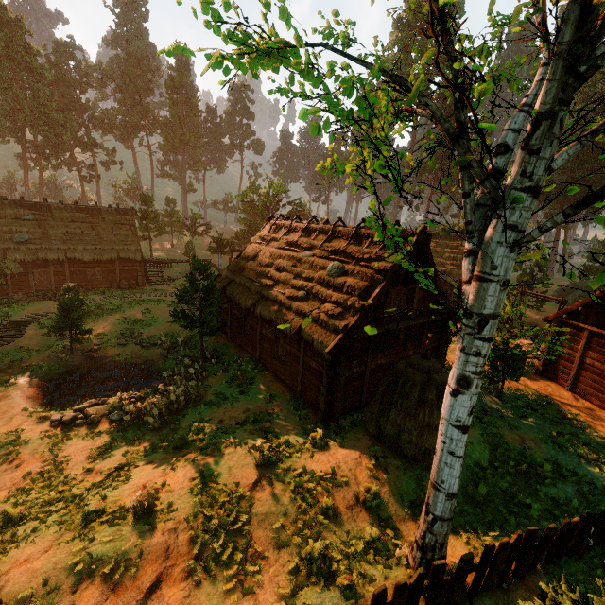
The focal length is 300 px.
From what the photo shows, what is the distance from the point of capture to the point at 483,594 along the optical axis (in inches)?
247

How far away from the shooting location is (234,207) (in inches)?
2653

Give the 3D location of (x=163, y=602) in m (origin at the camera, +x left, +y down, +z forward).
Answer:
(2.62, 5.64, 5.69)

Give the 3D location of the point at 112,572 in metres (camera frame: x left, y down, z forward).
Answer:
(3.85, 5.46, 6.12)

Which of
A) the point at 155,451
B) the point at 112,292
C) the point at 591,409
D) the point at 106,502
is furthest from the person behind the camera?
the point at 112,292

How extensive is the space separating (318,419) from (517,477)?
718 centimetres

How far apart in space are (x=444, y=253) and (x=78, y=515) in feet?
110

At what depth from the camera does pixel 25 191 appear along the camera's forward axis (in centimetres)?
4603

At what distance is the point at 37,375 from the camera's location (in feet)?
53.8

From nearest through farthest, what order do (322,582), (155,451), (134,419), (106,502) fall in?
1. (322,582)
2. (106,502)
3. (155,451)
4. (134,419)

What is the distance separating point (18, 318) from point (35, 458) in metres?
16.7

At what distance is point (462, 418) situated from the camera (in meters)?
5.66

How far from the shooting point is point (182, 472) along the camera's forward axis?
871cm

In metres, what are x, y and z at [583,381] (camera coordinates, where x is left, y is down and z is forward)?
(-14.84, 4.16, 15.96)

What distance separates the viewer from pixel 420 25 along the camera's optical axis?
5656cm

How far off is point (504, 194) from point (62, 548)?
1104 cm

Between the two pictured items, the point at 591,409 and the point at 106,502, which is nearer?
the point at 106,502

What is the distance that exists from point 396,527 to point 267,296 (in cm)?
1088

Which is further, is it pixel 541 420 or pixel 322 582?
pixel 541 420

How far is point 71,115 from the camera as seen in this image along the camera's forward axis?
4847 cm

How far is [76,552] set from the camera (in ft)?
20.9

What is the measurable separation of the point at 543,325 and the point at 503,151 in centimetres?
3290

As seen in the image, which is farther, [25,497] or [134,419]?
[134,419]
